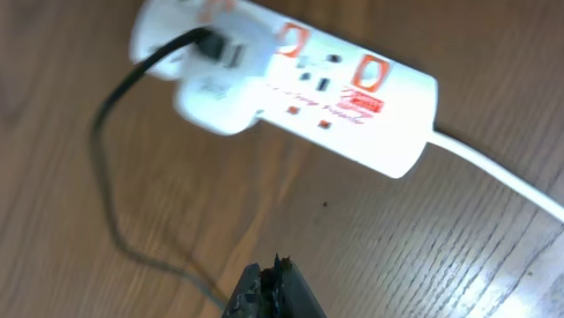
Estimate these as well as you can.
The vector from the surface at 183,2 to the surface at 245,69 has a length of 80 millimetres.
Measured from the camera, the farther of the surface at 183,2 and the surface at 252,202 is the surface at 252,202.
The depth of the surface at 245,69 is 212 millimetres.
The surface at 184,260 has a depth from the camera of 313 millimetres.
